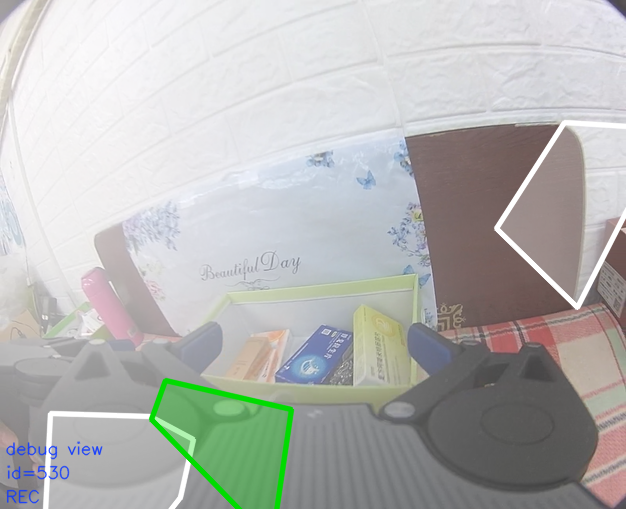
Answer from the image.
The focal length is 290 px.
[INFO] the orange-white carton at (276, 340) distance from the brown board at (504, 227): 33.2 cm
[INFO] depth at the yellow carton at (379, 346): 29.3 cm
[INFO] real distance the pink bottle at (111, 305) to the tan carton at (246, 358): 37.9 cm
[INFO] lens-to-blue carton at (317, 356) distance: 33.5 cm
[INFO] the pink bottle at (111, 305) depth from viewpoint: 50.1 cm
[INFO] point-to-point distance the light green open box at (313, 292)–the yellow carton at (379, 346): 11.7 cm
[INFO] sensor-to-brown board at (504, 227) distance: 26.9 cm
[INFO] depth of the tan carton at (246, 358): 34.4 cm
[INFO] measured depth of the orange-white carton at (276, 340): 40.1 cm
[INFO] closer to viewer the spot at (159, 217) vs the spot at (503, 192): the spot at (503, 192)
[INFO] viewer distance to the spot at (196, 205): 37.1 cm
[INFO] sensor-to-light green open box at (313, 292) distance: 37.2 cm
